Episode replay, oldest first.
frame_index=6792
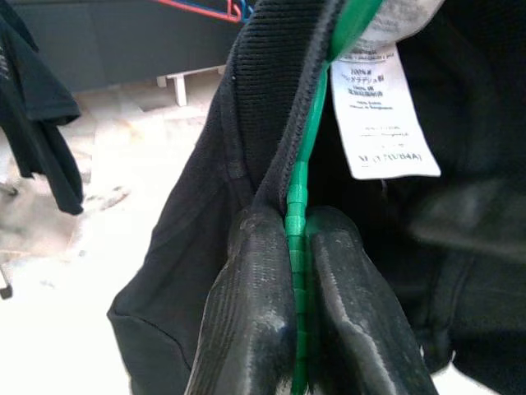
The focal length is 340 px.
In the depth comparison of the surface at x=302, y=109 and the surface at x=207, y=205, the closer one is the surface at x=302, y=109.
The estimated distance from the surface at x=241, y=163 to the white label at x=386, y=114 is 2.3 inches.
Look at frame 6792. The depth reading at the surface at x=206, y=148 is 4.6 inches.
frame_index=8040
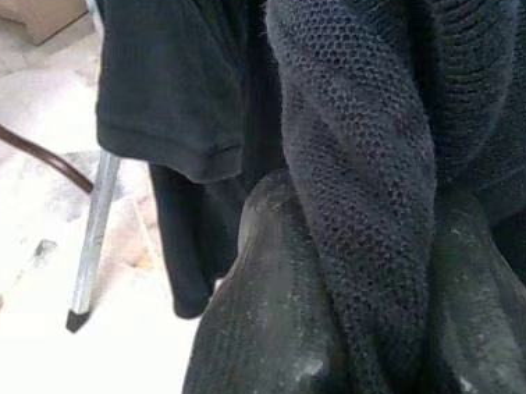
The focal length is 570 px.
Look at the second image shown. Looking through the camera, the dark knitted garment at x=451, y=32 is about 2.5 inches away.
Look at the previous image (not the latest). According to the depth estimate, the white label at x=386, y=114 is 4.9 inches from the camera.
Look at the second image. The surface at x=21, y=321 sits 33.9 inches from the camera.
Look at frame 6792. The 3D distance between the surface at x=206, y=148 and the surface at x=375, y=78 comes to 2.7 inches.
